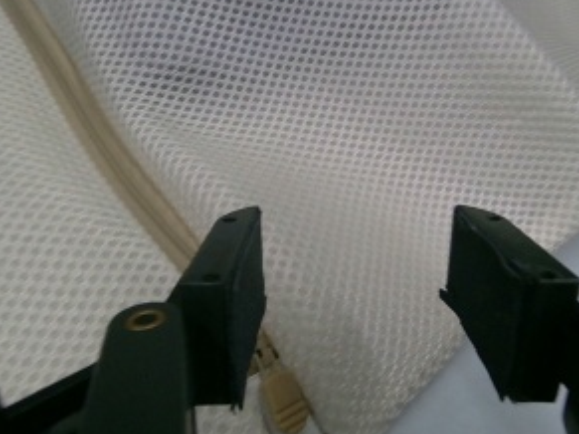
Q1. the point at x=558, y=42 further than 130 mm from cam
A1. Yes.

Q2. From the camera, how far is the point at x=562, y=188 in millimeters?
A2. 188

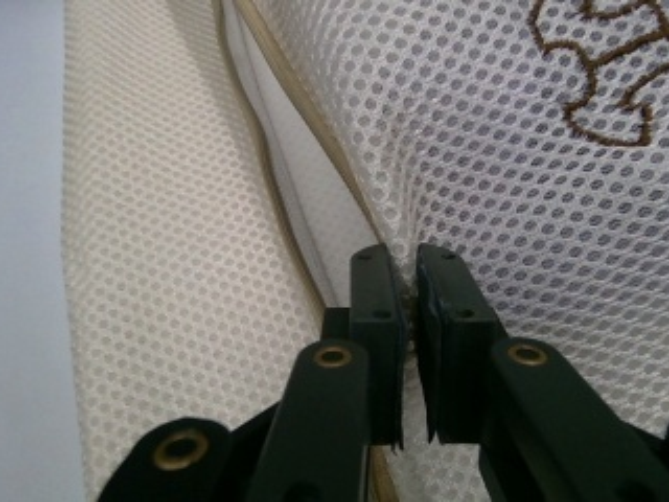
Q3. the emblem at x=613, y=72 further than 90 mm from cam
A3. Yes.

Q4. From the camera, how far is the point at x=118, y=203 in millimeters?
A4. 159

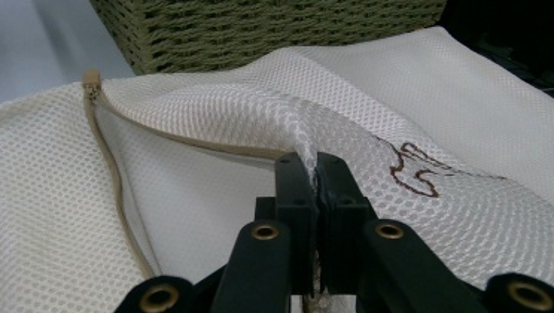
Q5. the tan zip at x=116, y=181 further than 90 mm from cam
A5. Yes.

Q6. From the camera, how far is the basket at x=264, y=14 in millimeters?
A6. 276

